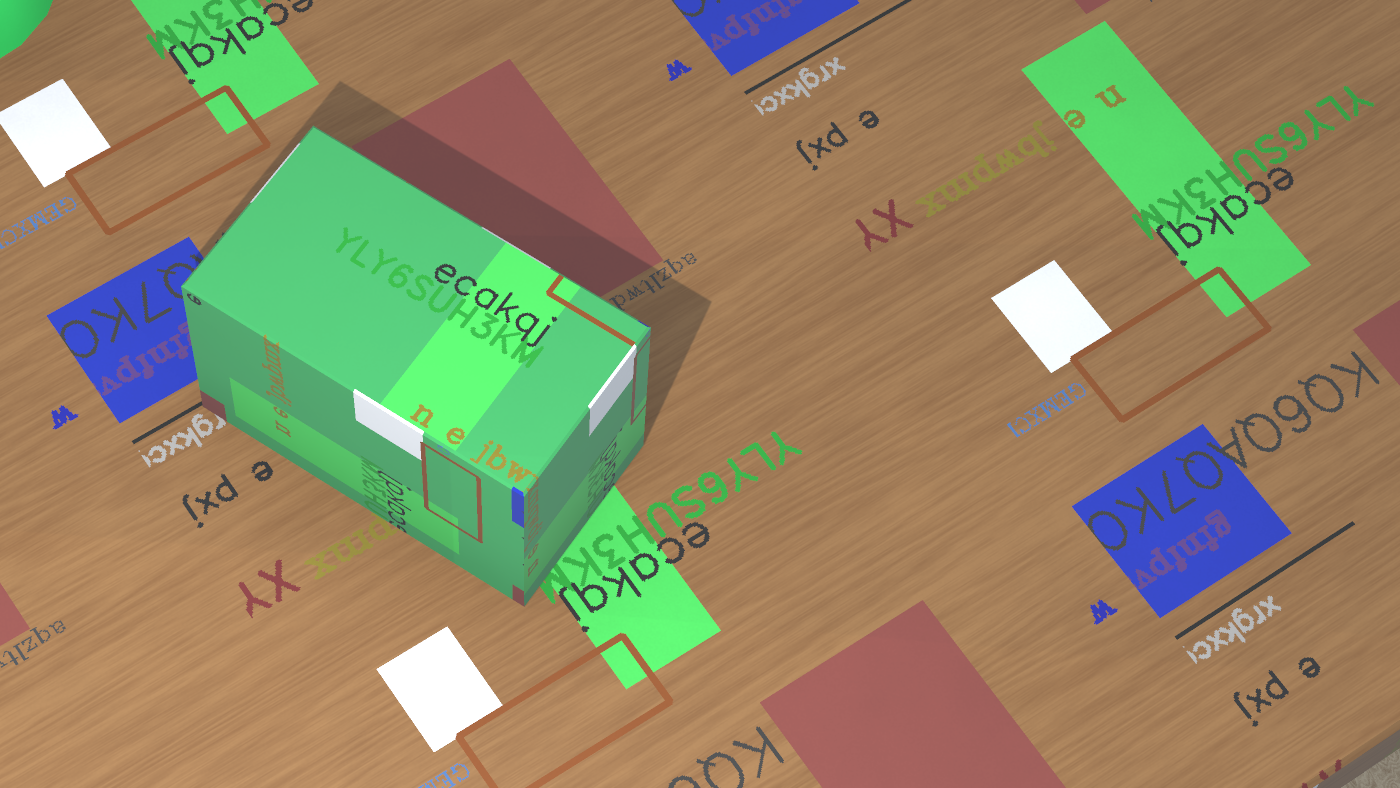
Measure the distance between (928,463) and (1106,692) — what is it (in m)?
0.09

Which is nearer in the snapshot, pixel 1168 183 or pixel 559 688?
pixel 559 688

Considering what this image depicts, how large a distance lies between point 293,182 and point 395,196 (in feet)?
0.10

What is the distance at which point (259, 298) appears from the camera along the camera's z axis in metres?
1.04

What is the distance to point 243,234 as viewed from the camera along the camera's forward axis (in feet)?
3.46

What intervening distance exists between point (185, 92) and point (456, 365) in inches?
7.18

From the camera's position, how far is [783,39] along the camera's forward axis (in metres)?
1.19

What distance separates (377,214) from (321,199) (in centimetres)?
1.7

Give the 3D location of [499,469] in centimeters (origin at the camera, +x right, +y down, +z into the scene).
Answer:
(-5.6, 2.1, 102.4)

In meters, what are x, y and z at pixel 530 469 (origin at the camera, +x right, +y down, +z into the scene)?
(-0.047, 0.021, 1.025)

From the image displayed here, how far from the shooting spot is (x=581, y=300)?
1.05m

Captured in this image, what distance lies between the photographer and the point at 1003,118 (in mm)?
1175

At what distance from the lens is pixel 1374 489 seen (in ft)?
3.68

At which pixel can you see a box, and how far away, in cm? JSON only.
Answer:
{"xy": [418, 363], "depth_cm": 103.8}

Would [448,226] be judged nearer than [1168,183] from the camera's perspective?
Yes

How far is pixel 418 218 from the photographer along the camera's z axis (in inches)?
41.69

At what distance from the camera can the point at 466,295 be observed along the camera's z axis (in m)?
1.05
